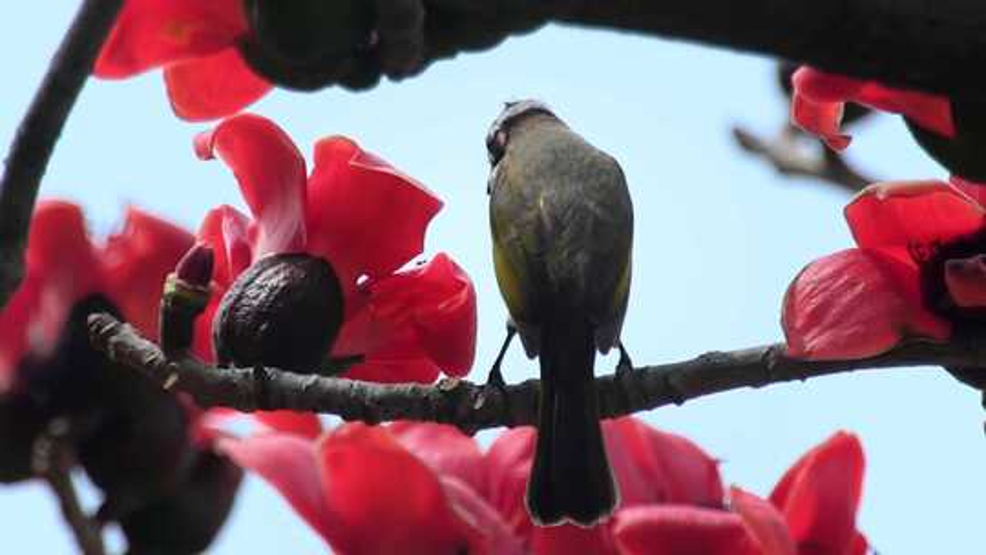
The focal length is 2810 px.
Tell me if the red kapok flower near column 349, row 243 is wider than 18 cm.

No

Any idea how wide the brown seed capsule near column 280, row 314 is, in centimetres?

5.1 cm

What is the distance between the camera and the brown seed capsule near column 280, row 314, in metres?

0.996 m

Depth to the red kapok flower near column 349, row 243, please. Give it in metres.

1.045 m

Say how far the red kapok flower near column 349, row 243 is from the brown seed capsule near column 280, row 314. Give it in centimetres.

5.9 cm

